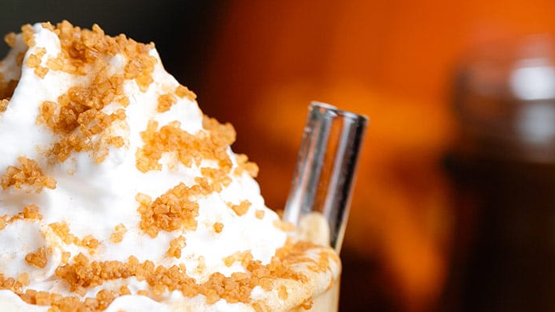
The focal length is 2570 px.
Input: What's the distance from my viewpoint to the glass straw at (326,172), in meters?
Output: Roughly 0.445 m from the viewpoint.
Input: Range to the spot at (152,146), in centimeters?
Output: The depth is 42.0 cm.
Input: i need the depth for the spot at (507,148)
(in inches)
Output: I'd say 21.7 in.
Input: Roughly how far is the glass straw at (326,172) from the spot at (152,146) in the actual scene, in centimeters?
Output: About 4.0 cm.
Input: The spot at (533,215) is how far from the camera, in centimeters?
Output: It's 55.1 cm away.
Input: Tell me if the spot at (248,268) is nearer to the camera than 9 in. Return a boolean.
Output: False
